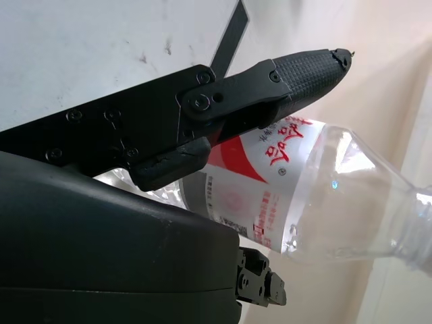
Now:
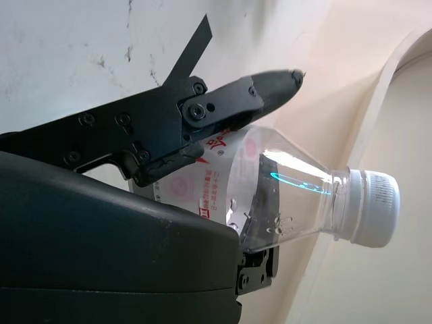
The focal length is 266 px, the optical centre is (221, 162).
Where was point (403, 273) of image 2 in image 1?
out of view
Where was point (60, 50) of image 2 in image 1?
[102, 49]
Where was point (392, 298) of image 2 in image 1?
out of view
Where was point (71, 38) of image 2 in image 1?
[112, 35]
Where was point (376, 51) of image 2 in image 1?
[431, 14]
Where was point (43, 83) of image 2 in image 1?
[90, 84]
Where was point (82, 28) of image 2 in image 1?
[121, 24]
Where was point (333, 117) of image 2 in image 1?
[383, 96]
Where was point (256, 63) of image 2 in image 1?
[296, 46]
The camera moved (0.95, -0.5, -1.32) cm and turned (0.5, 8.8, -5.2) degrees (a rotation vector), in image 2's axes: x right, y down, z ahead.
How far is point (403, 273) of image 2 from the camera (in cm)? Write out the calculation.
Same point in image 1: out of view, so can't triangulate
Depth ~ 81.1 cm
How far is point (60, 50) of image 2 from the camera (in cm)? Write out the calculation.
Same point in image 1: (102, 49)
Lens distortion: small
With the camera's turn undone = (102, 49) rotated by (-0.5, -8.8, 5.2) degrees = (62, 29)
Parallax in y = 29 - 50 = -21 px
Pixels from centre = 29 - 162 = -133 px
Depth = (focal length * move down - pixels from centre * move ahead) / parallax = (266 * (-0.5) - (-133) * (-1.32)) / (-21) = (-133 - 175.56) / (-21) = -308.56 / (-21) = 14.7 cm
